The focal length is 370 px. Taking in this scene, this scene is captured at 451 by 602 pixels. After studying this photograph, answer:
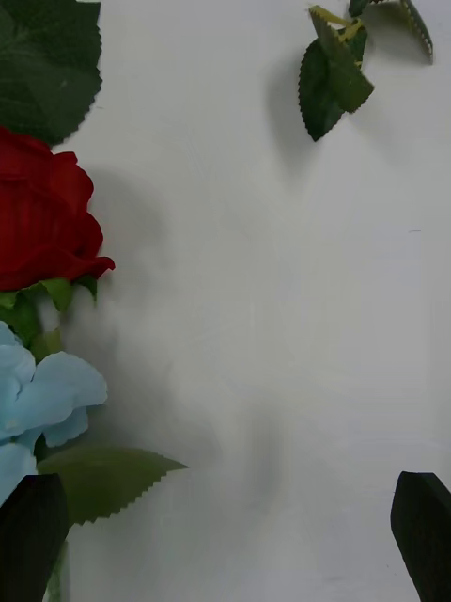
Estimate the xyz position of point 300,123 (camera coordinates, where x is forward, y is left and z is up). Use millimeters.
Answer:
(192, -42, 93)

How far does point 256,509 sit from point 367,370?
0.089 m

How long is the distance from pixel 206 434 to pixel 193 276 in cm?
8.1

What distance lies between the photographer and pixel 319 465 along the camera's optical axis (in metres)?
0.184

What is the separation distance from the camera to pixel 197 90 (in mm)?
196

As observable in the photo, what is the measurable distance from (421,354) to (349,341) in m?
0.036

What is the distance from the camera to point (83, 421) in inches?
7.17

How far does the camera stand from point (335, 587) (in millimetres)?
181

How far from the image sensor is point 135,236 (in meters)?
0.194

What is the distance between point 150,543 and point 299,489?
80 millimetres

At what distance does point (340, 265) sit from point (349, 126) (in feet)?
0.240

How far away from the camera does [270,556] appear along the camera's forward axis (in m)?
0.183

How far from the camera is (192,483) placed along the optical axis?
0.612ft

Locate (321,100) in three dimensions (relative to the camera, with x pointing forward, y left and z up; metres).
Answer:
(0.187, -0.051, 0.103)

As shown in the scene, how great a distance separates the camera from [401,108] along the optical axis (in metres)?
0.190

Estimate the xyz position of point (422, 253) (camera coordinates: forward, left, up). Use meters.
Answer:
(0.186, -0.102, 0.025)

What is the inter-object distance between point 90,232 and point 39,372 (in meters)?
0.070

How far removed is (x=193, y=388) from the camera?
0.619 ft
